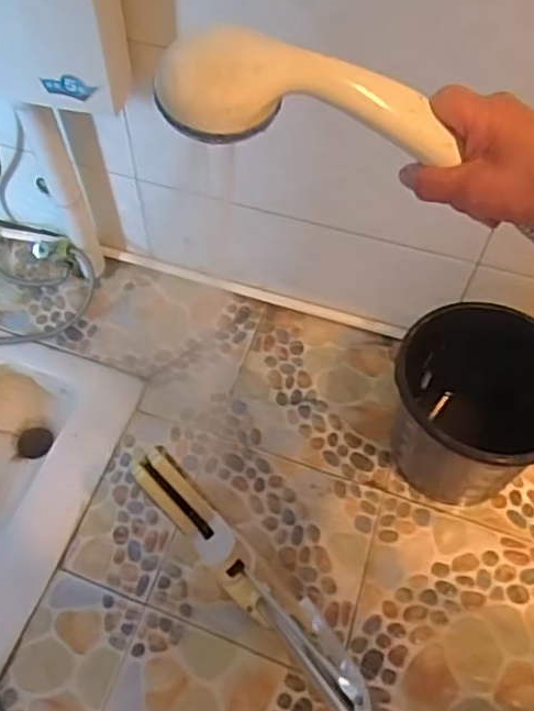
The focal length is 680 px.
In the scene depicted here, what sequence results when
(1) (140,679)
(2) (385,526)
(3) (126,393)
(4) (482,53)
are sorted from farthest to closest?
(3) (126,393) > (2) (385,526) > (1) (140,679) > (4) (482,53)

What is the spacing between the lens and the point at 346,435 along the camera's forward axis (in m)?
1.255

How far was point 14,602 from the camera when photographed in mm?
1120

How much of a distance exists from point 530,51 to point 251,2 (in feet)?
1.195

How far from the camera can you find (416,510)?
1.195 metres

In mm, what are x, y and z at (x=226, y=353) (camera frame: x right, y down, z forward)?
(-81, -7, 1348)

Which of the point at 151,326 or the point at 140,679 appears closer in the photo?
the point at 140,679

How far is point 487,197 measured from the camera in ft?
1.210

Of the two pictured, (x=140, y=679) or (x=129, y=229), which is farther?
(x=129, y=229)

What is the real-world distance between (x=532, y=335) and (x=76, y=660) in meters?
0.841

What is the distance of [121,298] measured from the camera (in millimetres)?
1413

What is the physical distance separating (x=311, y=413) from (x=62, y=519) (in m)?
0.479

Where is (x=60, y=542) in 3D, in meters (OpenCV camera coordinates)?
(-0.351, 0.313, 1.176)

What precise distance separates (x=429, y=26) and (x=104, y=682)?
0.988m

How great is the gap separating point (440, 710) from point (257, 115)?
951 mm

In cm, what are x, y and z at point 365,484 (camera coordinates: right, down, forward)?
(16.0, 21.0, 121.5)

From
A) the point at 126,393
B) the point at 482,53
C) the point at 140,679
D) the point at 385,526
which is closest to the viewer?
the point at 482,53

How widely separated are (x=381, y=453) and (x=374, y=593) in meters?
0.232

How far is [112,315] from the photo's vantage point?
1.394 m

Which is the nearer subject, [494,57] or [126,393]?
[494,57]

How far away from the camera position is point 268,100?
363 mm

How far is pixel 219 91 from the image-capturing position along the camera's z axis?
36.2cm

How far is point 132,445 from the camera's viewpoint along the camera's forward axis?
1259 mm
